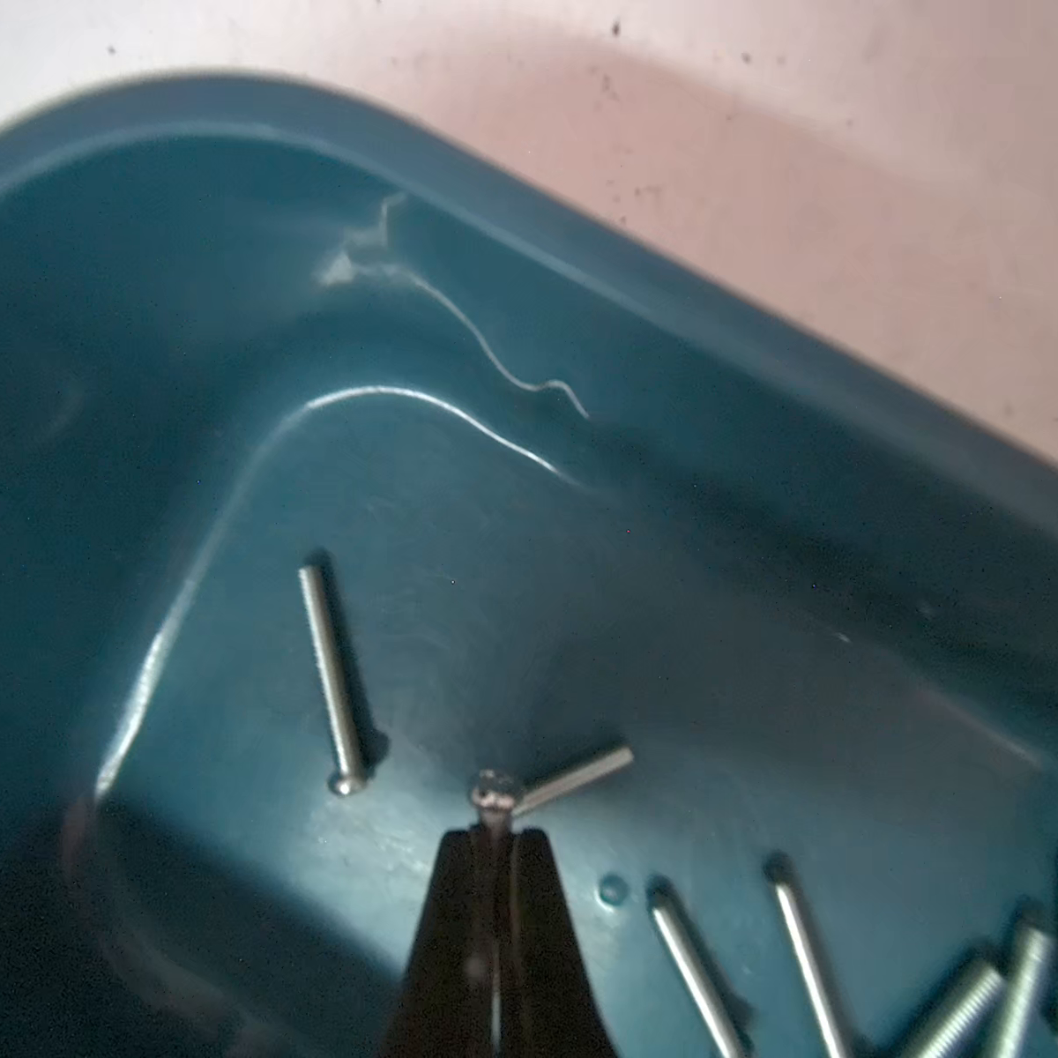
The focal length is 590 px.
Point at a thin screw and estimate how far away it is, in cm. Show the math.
Pixel: (350, 777)
Edge pixels: (317, 566), (350, 794)
Apparent size = √((350 − 317)² + (794 − 566)²) = 230 px
True size ≈ 4.5 cm
Distance = focal length × true size ÷ apparent size = 590 × 4.5 ÷ 230 = 11.5 cm
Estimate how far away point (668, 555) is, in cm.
11.7
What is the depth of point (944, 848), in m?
0.115
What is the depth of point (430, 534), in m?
0.121
